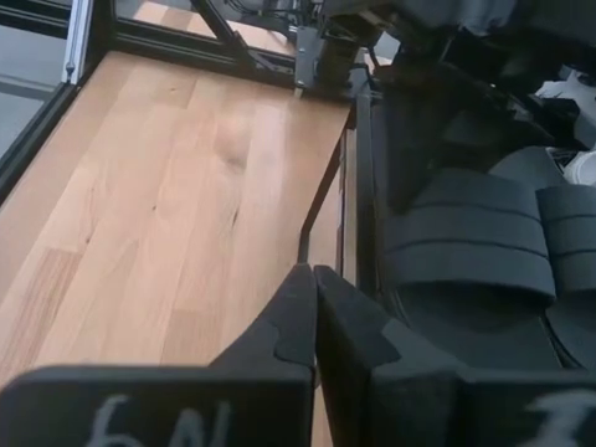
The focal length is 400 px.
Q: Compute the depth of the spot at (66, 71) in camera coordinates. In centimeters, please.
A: 51.3 cm.
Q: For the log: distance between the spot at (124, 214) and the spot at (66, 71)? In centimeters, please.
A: 25.3 cm.
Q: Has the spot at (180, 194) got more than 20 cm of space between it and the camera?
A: Yep.
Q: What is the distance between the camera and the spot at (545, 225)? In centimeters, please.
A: 25.1 cm.
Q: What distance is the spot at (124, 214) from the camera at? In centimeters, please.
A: 40.8 cm.
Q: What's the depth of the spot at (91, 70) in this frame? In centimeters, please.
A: 54.4 cm.
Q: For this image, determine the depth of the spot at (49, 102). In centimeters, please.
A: 47.6 cm.
